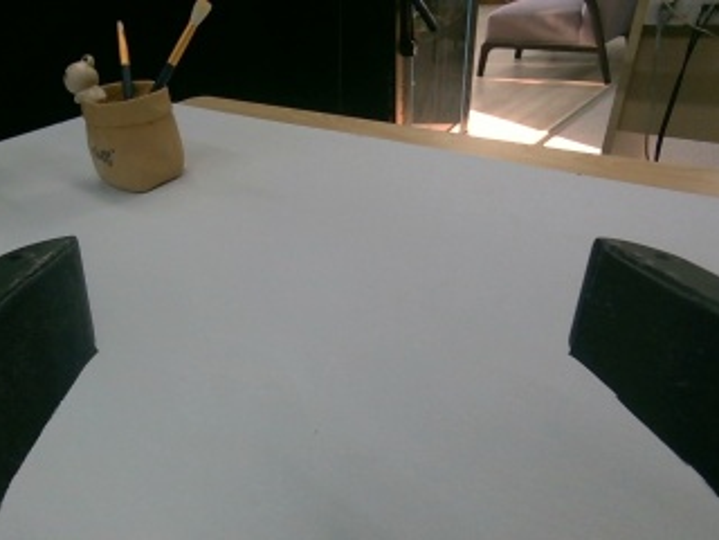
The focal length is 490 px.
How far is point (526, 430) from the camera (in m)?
0.179
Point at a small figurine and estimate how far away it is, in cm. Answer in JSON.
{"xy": [82, 77], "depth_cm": 39.1}
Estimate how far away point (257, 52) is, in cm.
162.5
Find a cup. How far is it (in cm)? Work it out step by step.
Position in the image: (135, 145)
Opposite edges: (88, 147), (175, 125)
Size in the image = √((175 - 88)² + (147 - 125)²) = 90 px
Actual size ≈ 7.5 cm
Distance from the camera = focal length · actual size / size in the image = 490 · 7.5 / 90 = 40.8 cm
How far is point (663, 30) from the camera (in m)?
1.168
